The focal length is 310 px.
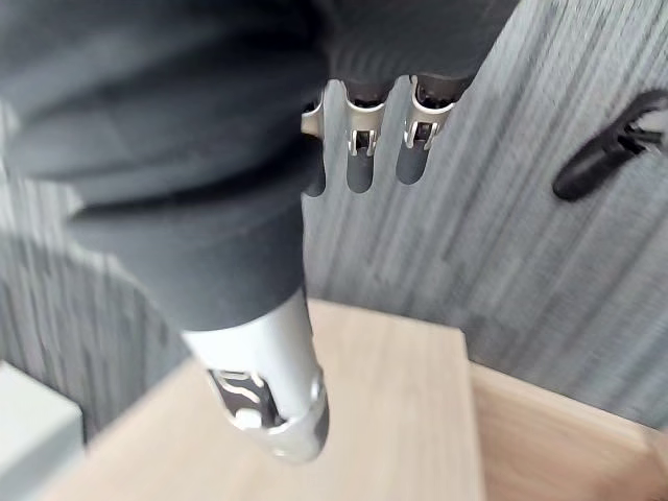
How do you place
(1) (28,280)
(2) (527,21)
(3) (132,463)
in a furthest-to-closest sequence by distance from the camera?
(1) (28,280), (2) (527,21), (3) (132,463)

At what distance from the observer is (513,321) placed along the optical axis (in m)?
0.64

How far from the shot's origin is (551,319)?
0.62 metres

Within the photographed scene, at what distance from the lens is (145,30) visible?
0.04 meters

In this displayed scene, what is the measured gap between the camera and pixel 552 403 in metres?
0.63

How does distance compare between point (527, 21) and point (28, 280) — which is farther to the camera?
point (28, 280)

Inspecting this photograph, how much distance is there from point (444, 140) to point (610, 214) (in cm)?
30.2

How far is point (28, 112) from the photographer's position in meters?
0.04

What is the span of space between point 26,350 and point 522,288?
1.52 metres

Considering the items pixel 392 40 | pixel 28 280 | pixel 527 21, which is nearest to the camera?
pixel 392 40

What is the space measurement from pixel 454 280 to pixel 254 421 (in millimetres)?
639

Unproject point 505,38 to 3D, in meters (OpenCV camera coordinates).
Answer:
(0.280, -0.343, 0.484)

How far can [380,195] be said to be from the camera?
0.62 meters

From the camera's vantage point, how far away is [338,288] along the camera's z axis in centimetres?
71.9

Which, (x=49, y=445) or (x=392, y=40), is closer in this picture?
(x=392, y=40)

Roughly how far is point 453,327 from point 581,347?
0.779 feet

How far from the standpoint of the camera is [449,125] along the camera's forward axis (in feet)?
1.78

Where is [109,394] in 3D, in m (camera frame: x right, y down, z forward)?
(-0.709, 0.438, 1.059)

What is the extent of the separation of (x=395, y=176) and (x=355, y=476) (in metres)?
0.48

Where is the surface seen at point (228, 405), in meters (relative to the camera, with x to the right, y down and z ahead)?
(-0.020, 0.031, 0.069)

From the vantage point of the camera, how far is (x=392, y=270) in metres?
0.67

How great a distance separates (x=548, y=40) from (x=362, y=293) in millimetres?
530

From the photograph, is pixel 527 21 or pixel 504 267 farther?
pixel 504 267
